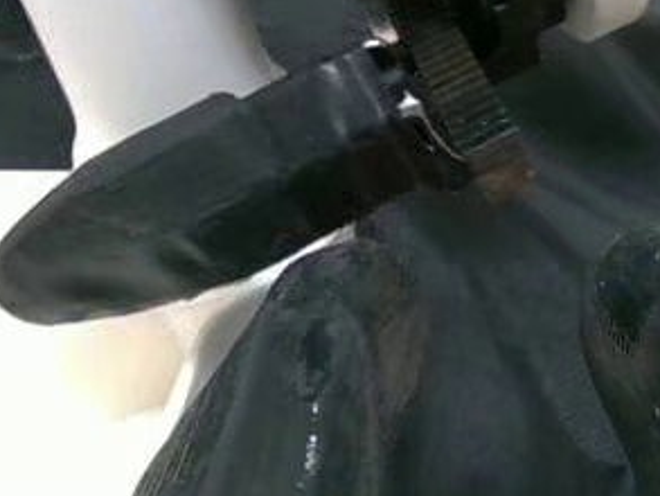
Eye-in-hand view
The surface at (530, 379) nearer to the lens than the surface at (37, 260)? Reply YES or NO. NO
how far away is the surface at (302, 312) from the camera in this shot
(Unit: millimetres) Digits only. 77
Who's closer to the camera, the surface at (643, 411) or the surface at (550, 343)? surface at (643, 411)
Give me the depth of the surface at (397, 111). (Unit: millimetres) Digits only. 132
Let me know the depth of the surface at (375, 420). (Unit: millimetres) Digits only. 76
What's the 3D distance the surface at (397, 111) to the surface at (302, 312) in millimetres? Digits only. 61
